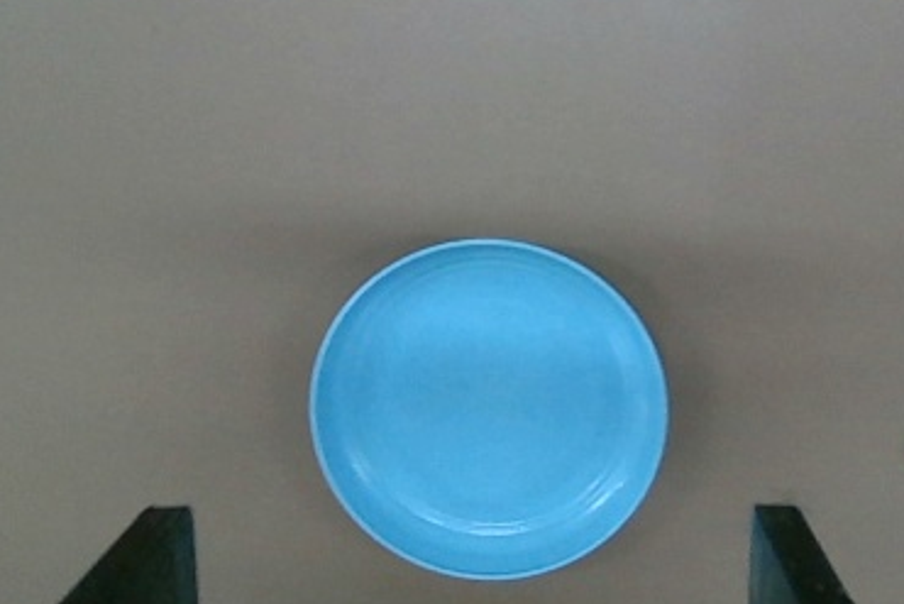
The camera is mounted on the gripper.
The distance separating the blue plate at 489,407 from the fingertips is three hundred eighty-six millimetres.
